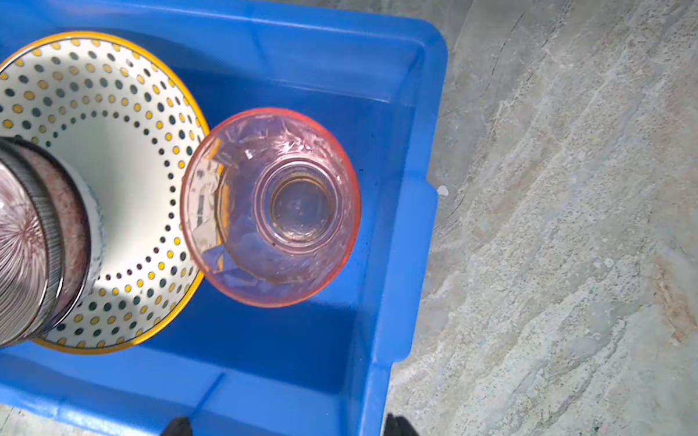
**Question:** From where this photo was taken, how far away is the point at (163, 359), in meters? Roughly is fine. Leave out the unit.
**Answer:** 0.29

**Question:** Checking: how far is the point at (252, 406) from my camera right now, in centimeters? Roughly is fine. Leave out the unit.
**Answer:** 26

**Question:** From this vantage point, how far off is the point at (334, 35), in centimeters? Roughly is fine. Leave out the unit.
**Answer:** 21

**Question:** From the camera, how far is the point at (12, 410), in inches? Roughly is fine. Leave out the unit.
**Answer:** 12

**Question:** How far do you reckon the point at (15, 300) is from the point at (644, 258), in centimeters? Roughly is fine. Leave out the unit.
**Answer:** 42

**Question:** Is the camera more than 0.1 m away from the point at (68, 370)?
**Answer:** yes

